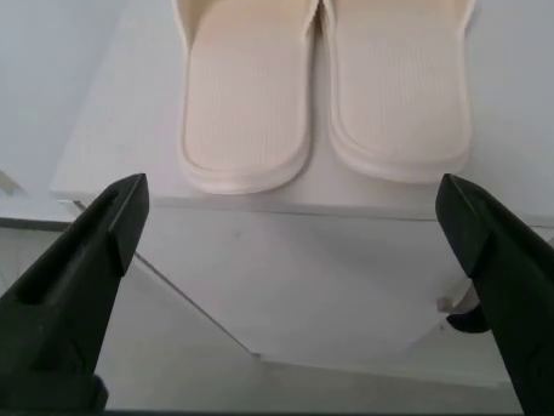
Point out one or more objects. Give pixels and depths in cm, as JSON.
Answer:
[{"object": "cream slippers", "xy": [398, 92], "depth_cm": 23.6}]

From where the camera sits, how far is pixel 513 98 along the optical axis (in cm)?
26.1

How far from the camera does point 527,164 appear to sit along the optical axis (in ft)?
0.774

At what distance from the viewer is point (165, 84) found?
0.914 feet

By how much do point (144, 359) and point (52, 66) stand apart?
746 millimetres

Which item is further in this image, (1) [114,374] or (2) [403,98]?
(1) [114,374]

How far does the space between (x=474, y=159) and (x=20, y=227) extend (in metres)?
1.252

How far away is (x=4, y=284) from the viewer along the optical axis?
110.3 cm

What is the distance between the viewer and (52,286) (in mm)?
85

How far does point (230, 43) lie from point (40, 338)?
0.243m

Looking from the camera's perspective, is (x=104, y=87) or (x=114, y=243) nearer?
(x=114, y=243)

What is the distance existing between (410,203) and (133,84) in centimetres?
20.6

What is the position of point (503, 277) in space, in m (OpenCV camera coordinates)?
(0.055, 0.017, 0.096)

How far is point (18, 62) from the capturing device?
57.6cm

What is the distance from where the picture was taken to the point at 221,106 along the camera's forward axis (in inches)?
9.78

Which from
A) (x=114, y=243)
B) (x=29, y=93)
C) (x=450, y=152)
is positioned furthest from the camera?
(x=29, y=93)

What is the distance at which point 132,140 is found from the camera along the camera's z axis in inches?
10.12

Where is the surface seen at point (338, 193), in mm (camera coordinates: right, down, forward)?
(36, -9, 231)
